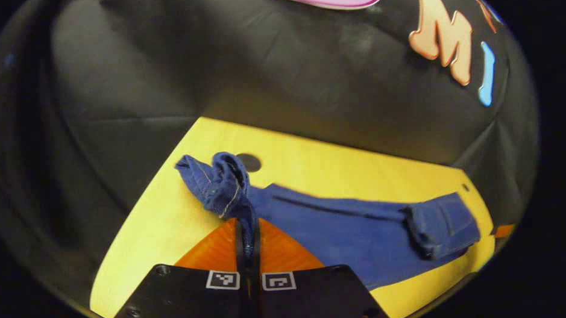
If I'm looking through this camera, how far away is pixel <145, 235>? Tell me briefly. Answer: Maybe 0.195 metres.
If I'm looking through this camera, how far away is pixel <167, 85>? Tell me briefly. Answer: Maybe 0.331 metres.
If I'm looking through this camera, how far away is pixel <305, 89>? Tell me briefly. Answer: Maybe 0.392 metres.
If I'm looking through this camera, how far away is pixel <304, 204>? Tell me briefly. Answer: Maybe 0.311 metres.
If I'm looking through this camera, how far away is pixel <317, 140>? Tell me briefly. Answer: Maybe 0.514 metres.
